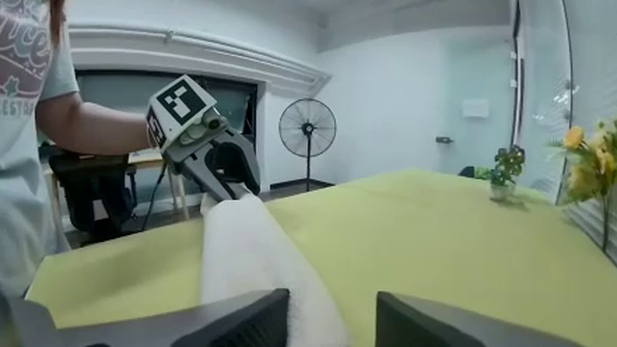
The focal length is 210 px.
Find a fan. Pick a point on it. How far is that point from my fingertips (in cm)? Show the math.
Where the fingertips would meet: pixel (318, 288), depth ≈ 10.7 cm
Fan: pixel (305, 122), depth ≈ 284.4 cm
Ahead = object depth − fingertip depth = 284.4 − 10.7 = 273.7 cm
Right of the fingertips ≈ -35.0 cm
Down from the fingertips ≈ -97.3 cm
Total distance = √(ahead² + right² + down²) = √(273.7² + (-35.0)² + (-97.3)²) = 292.6 cm
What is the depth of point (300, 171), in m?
3.938
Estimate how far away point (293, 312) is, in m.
0.098
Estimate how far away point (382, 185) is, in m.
0.600
